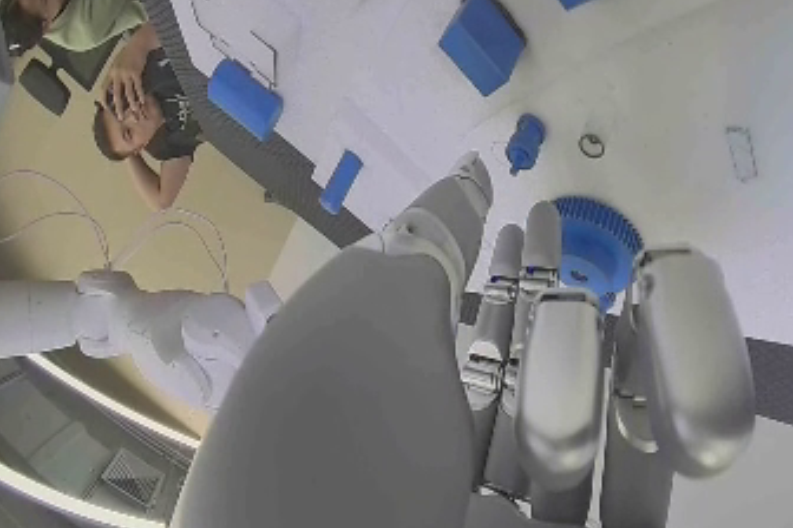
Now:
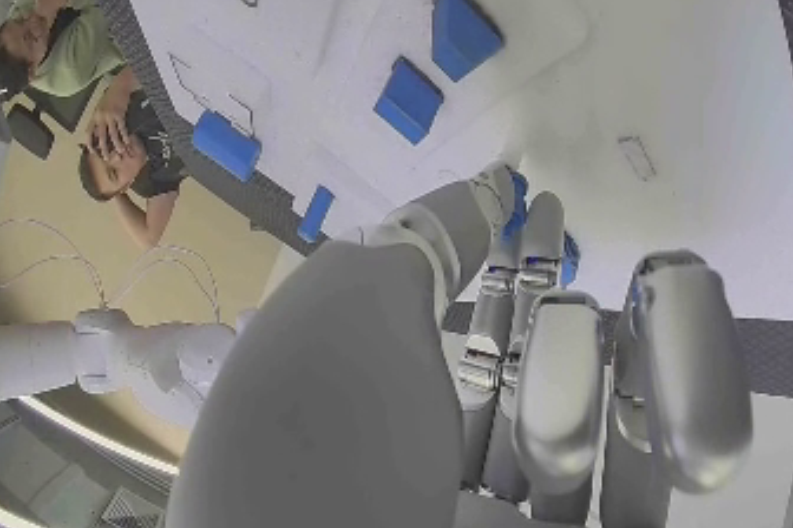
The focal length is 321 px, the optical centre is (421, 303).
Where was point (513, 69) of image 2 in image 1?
[627, 15]
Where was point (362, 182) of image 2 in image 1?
[398, 149]
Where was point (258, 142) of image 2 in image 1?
[279, 98]
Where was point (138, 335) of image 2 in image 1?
[141, 301]
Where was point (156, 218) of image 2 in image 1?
[170, 182]
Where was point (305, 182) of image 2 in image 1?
[330, 147]
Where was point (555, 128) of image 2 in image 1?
[655, 103]
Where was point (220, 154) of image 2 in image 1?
[237, 109]
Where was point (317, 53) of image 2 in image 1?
out of view
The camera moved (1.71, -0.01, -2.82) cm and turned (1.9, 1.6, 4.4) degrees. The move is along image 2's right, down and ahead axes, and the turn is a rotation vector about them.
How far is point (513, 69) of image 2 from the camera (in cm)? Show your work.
Same point in image 1: (627, 15)
Lens distortion: too large to triangulate
Depth by eye: about 9.2 cm
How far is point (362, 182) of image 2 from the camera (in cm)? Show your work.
Same point in image 1: (398, 149)
Lens distortion: too large to triangulate
Depth by eye: about 22.3 cm
